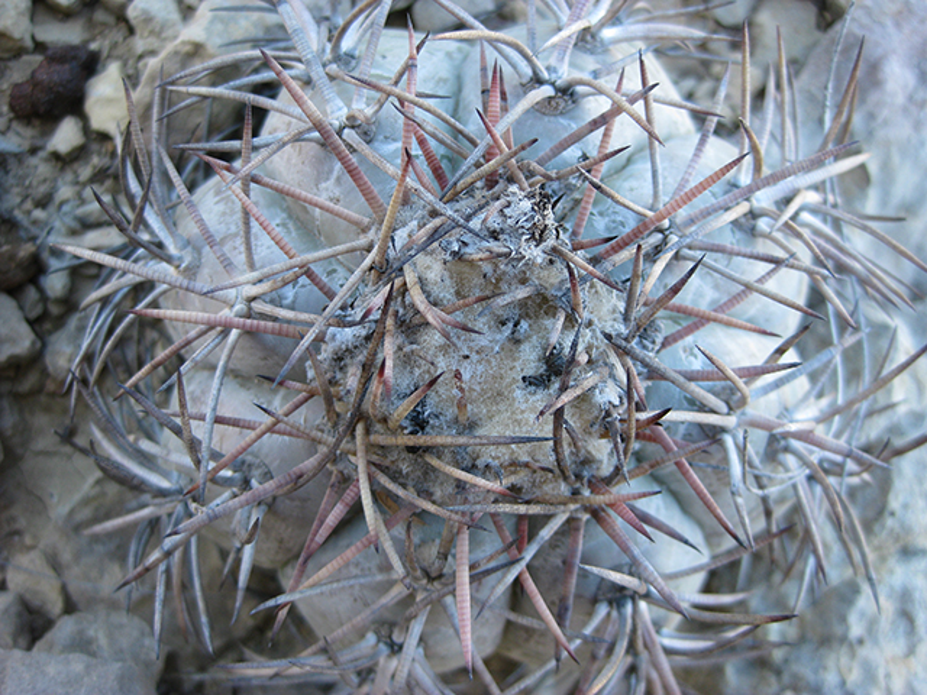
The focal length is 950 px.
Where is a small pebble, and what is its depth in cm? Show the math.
Position in the image: (55, 83)
Opposite edges: (16, 115), (94, 51)
Size in pixels = √((94 - 16)² + (115 - 51)²) = 101 px
Real size ≈ 2.3 cm
Distance = focal length · real size / size in pixels = 950 · 2.3 / 101 = 21.6 cm
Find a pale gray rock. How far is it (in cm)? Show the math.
Position in the image: (105, 640)
Opposite edges: (45, 633), (155, 649)
Size in pixels = √((155 - 45)² + (649 - 633)²) = 111 px
Real size ≈ 2.5 cm
Distance = focal length · real size / size in pixels = 950 · 2.5 / 111 = 21.4 cm
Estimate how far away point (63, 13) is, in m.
0.221
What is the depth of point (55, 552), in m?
0.219
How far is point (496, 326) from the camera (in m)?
0.155
